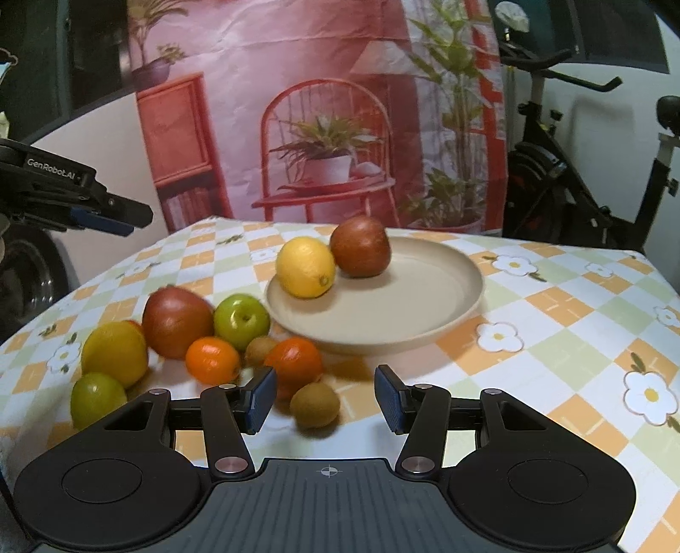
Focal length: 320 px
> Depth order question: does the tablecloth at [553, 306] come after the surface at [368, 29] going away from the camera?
no
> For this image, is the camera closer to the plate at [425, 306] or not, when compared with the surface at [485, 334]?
no
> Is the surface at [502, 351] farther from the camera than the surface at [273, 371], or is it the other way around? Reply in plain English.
The surface at [502, 351] is deeper.
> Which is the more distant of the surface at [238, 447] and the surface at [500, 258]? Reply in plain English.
That would be the surface at [500, 258].
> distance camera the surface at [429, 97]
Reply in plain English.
I'd estimate 859 mm.
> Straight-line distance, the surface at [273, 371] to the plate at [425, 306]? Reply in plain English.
About 172 mm.
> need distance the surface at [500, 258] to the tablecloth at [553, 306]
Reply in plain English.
Somewhere around 113 mm.
